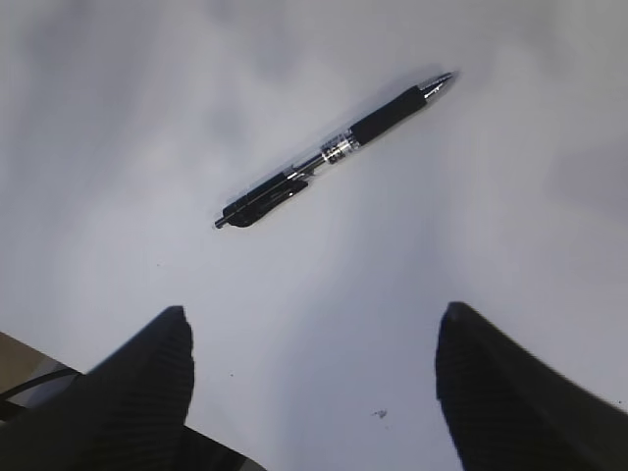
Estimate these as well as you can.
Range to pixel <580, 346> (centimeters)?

25

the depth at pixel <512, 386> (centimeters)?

8

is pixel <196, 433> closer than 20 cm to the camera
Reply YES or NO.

NO

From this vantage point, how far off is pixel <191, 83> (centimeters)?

26

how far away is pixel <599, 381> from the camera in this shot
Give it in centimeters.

26

